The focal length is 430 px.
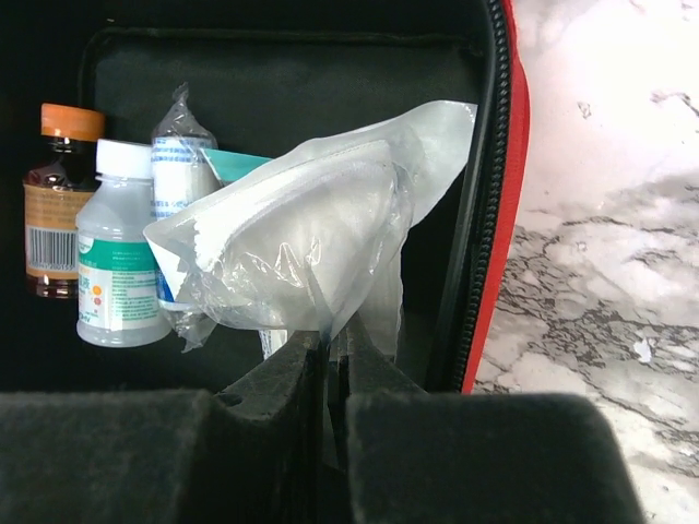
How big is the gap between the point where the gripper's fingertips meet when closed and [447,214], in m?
0.068

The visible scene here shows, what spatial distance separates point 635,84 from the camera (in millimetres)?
151

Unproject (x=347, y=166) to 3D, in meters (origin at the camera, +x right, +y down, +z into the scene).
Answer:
(-0.001, -0.025, 0.108)

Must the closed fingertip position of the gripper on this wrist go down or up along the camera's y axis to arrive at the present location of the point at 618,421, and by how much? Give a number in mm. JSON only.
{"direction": "down", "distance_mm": 45}

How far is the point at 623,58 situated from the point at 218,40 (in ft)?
0.574

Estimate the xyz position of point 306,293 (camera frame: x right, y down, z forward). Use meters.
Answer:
(-0.012, 0.008, 0.112)

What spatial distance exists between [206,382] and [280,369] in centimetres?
18.3

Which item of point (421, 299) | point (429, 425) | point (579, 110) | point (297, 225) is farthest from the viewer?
point (421, 299)

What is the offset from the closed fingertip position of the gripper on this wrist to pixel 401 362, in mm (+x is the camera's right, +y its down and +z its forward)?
(30, 27, 49)

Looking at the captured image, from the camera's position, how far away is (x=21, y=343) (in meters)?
0.250

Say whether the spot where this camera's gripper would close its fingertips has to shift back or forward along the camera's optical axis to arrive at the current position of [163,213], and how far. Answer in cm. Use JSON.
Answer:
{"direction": "forward", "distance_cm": 4.7}

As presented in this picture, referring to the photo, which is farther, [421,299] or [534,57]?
[421,299]

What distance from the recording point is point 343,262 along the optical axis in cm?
11.1

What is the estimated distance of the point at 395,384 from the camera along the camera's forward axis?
0.268 ft

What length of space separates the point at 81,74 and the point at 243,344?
184 millimetres

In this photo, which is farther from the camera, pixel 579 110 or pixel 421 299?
pixel 421 299

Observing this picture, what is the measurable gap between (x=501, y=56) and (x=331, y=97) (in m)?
0.095

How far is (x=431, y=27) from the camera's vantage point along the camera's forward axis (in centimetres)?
16.1

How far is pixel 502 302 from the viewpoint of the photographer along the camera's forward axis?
0.593ft

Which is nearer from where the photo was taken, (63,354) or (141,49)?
(141,49)

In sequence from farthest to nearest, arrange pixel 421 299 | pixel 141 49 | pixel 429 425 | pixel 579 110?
1. pixel 141 49
2. pixel 421 299
3. pixel 579 110
4. pixel 429 425

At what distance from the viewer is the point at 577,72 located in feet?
0.515

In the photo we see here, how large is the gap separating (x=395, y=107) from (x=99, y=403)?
0.555ft

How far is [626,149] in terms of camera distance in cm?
15.5

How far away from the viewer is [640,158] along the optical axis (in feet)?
0.504

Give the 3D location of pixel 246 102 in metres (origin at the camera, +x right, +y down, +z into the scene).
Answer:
(-0.051, -0.078, 0.208)

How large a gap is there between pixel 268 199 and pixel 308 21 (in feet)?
0.361
